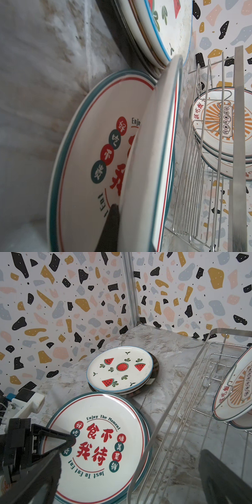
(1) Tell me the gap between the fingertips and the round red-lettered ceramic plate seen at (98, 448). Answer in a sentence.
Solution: Distance is 22.8 cm.
